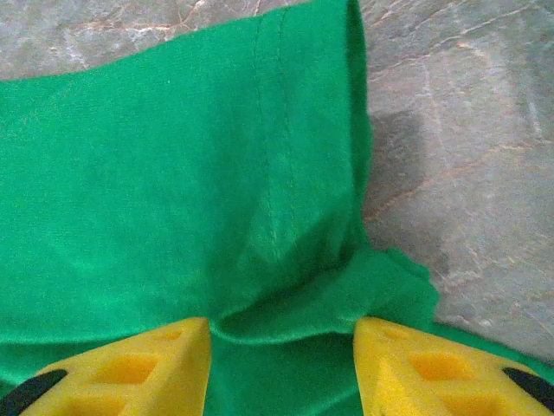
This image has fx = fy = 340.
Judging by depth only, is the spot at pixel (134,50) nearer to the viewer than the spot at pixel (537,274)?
No.
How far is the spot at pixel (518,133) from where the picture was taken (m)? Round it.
Around 0.10 metres.
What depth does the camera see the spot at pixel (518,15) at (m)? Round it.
Around 0.09 metres.
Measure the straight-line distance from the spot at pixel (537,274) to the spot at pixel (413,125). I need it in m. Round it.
Around 0.06 metres.
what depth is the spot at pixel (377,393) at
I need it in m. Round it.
Around 0.07 metres.
